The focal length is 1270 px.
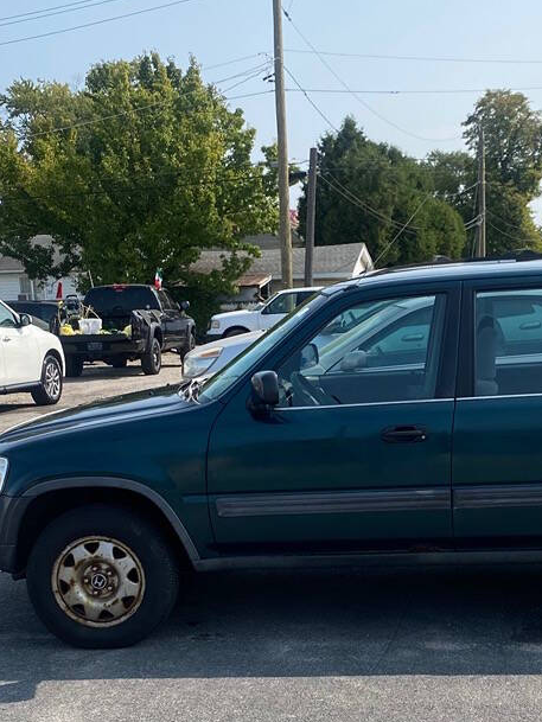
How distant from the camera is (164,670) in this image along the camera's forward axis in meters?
5.86

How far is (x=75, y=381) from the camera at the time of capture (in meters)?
26.0

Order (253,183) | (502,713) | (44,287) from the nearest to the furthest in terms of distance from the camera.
(502,713) → (253,183) → (44,287)

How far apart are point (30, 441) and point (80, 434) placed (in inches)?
10.5

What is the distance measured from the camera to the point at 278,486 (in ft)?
19.9

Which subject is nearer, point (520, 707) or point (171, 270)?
point (520, 707)

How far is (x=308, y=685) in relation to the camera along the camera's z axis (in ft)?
18.1

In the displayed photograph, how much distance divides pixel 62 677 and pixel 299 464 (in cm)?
149

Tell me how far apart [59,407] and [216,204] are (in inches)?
907

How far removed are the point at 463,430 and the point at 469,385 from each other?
232mm

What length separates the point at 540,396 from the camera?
19.7 feet

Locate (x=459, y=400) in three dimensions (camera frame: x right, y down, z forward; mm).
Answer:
(901, 187, 6041)

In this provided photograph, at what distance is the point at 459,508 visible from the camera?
5.98 meters

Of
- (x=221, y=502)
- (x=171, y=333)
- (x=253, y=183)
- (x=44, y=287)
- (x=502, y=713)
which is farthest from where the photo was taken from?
(x=44, y=287)

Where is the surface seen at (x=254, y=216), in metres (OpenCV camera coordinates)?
(-0.53, -4.75, 42.72)

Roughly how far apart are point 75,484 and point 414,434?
163 centimetres

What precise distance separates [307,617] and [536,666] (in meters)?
1.41

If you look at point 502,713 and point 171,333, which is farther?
point 171,333

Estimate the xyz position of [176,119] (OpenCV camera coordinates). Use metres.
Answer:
(-3.08, -7.89, 42.79)

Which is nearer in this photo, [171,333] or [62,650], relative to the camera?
[62,650]

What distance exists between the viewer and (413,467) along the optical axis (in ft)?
19.7

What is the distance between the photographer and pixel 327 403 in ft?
20.2

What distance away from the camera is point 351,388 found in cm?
617
